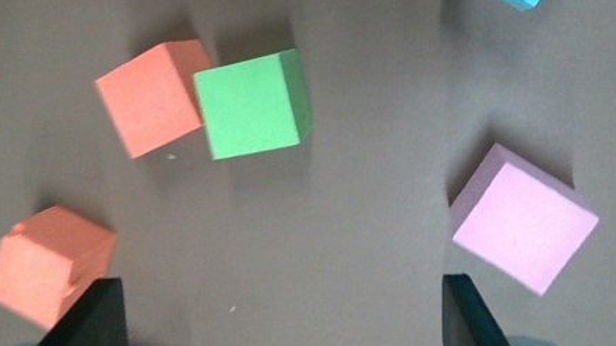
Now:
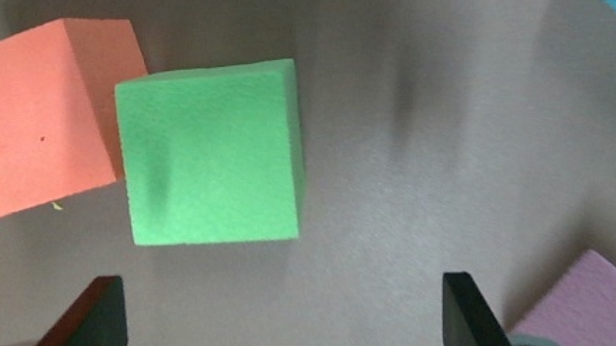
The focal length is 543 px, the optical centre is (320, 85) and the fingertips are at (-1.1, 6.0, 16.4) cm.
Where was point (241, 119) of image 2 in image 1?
[262, 84]
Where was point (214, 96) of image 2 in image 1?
[247, 74]
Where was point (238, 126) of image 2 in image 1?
[260, 88]
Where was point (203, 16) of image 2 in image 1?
[239, 30]
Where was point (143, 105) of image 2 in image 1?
[209, 83]
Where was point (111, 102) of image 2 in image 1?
[193, 84]
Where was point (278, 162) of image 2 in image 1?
[283, 104]
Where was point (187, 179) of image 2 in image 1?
[237, 119]
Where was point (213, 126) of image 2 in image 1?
[247, 90]
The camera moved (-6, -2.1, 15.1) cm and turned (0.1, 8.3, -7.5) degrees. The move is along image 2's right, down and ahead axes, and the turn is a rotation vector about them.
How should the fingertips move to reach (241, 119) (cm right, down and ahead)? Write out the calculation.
In image 1: (262, 84)
Lens distortion: small
With the camera's turn undone = (262, 84) rotated by (-0.1, -8.3, 7.5) degrees = (181, 72)
Parallax in x = 181 - 241 = -60 px
Pixels from centre = 181 - 320 = -139 px
Depth = (focal length · move right - pixels from centre · move ahead) / parallax = (543 · (-6) - (-139) · 15.1) / (-60) = (-3258 - (-2098.9)) / (-60) = -1159.1 / (-60) = 19.3 cm
Right of the camera = (x - centre x) · depth / focal length = (241 - 320) · 19.3 / 543 = -2.8 cm
Down from the camera = (y - centre y) · depth / focal length = (119 - 85) · 19.3 / 543 = 1.2 cm
From the fingertips = (right, down, depth) - fingertips = (-2.8, 1.2, 19.3) - (-1.1, 6.0, 16.4) = (-1.7, -4.8, 2.9) cm
Is that point where the fingertips would close? no
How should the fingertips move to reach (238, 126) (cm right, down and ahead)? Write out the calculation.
In image 1: (260, 88)
Lens distortion: small
With the camera's turn undone = (260, 88) rotated by (-0.1, -8.3, 7.5) degrees = (179, 76)
Parallax in x = 179 - 238 = -59 px
Pixels from centre = 179 - 320 = -141 px
Depth = (focal length · move right - pixels from centre · move ahead) / parallax = (543 · (-6) - (-141) · 15.1) / (-59) = (-3258 - (-2129.1)) / (-59) = -1128.9 / (-59) = 19.1 cm
Right of the camera = (x - centre x) · depth / focal length = (238 - 320) · 19.1 / 543 = -2.9 cm
Down from the camera = (y - centre y) · depth / focal length = (126 - 85) · 19.1 / 543 = 1.4 cm
From the fingertips = (right, down, depth) - fingertips = (-2.9, 1.4, 19.1) - (-1.1, 6.0, 16.4) = (-1.8, -4.6, 2.7) cm
Is that point where the fingertips would close? no
